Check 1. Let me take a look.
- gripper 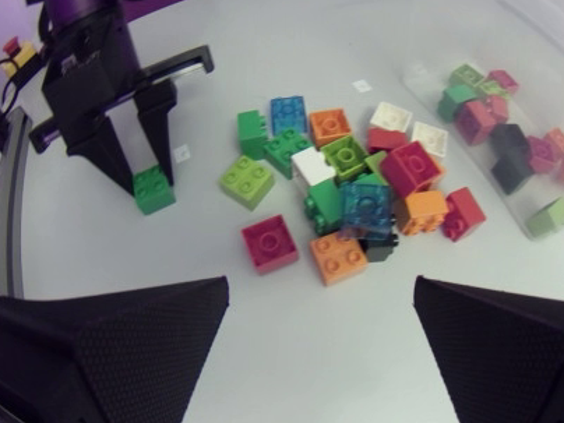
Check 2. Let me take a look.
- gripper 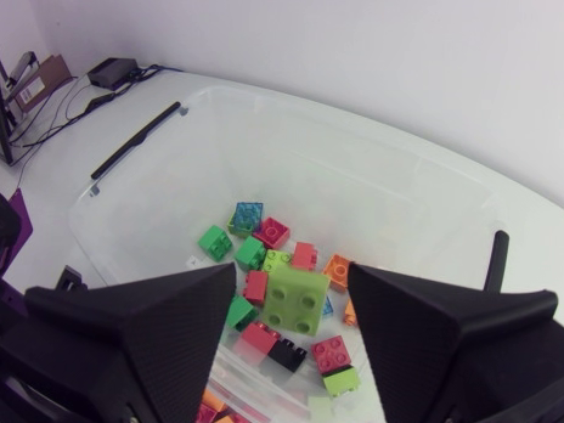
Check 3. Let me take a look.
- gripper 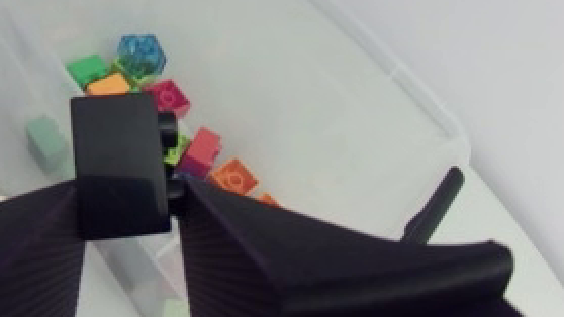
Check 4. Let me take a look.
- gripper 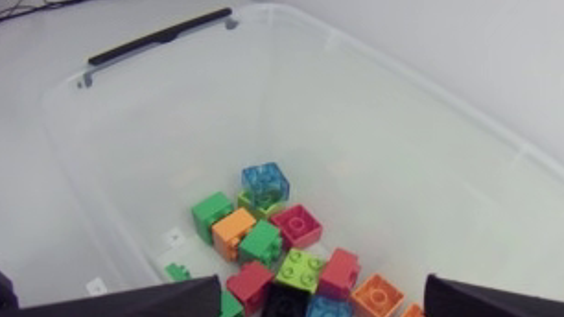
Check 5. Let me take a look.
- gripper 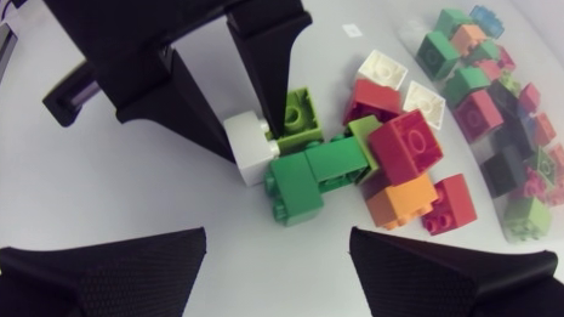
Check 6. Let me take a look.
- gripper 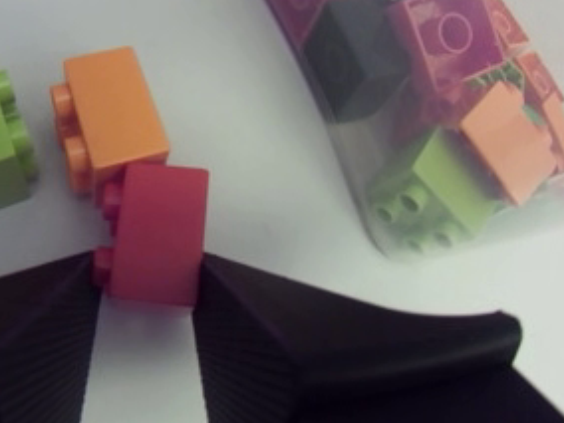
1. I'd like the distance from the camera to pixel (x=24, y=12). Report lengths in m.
0.129
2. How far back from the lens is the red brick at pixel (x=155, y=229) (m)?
0.099
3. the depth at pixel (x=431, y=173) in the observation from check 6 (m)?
0.116
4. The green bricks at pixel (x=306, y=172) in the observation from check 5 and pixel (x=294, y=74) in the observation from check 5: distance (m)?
0.097
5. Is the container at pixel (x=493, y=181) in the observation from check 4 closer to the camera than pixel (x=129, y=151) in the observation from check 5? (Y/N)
N
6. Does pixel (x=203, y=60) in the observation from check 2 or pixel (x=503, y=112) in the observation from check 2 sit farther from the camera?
pixel (x=203, y=60) in the observation from check 2
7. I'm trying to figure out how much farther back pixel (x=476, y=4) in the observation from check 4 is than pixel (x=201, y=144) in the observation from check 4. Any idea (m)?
0.118
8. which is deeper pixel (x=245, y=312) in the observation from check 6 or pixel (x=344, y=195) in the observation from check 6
pixel (x=344, y=195) in the observation from check 6
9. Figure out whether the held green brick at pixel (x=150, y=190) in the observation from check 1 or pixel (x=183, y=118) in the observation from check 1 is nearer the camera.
held green brick at pixel (x=150, y=190) in the observation from check 1
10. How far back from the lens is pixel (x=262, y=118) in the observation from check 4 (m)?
0.345
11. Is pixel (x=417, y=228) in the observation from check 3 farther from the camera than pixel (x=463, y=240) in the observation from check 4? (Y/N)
N
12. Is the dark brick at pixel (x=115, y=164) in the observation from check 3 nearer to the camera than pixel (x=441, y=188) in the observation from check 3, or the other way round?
dark brick at pixel (x=115, y=164) in the observation from check 3
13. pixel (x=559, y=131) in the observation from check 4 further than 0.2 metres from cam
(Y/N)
Y
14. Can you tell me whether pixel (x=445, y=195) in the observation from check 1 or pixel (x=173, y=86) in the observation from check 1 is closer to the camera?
pixel (x=173, y=86) in the observation from check 1
